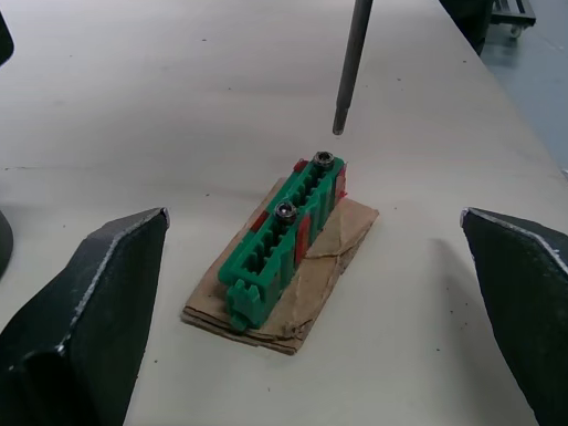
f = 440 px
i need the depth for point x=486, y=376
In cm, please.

9 cm

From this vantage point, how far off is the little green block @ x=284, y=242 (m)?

0.09 m

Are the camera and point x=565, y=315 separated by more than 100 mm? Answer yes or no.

No

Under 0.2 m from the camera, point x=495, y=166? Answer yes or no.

Yes

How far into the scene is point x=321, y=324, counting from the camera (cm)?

10 cm

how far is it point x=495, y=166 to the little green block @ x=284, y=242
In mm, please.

80 mm

